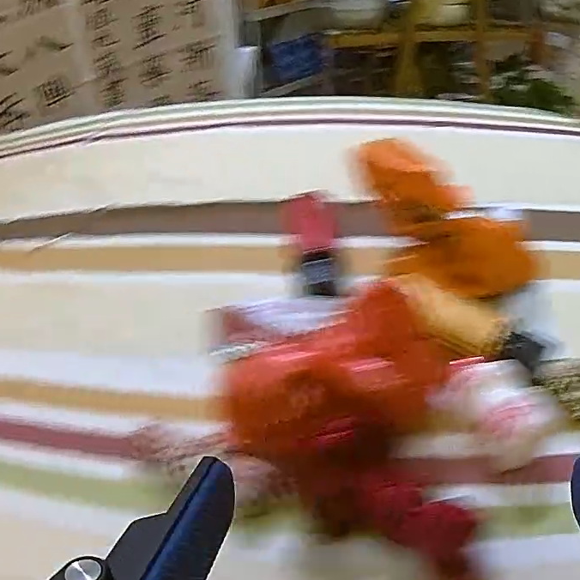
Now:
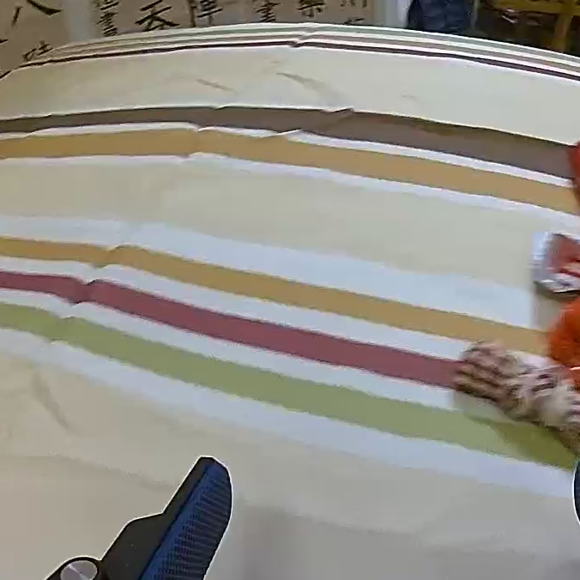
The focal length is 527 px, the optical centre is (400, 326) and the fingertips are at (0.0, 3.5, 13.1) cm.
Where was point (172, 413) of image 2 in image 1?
out of view
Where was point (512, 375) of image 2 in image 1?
[174, 445]
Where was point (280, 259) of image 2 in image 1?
[30, 362]
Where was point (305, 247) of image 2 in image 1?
[47, 350]
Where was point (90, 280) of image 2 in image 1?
out of view
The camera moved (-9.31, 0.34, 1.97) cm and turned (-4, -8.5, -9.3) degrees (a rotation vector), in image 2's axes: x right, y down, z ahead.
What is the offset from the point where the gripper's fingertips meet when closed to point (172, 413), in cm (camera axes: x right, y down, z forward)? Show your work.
Same point in image 1: out of view, so can't triangulate
Depth by eye ~ 15.4 cm
Right of the camera ~ -7.2 cm
Down from the camera ~ 2.7 cm
From the fingertips = (right, down, depth) - fingertips = (-7.2, 2.7, 15.4) - (0.0, 3.5, 13.1) = (-7.2, -0.8, 2.3) cm
Between the fingers? no
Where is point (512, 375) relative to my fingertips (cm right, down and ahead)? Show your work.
Same point in image 1: (174, 445)
Lens distortion: too large to triangulate
Depth by eye ~ 15.7 cm
Right of the camera = (x - centre x) * depth / focal length = (512 - 400) * 15.7 / 527 = 3.3 cm
Down from the camera = (y - centre y) * depth / focal length = (375 - 326) * 15.7 / 527 = 1.5 cm
From the fingertips = (right, down, depth) - fingertips = (3.3, 1.5, 15.7) - (0.0, 3.5, 13.1) = (3.3, -2.0, 2.6) cm
Between the fingers? no
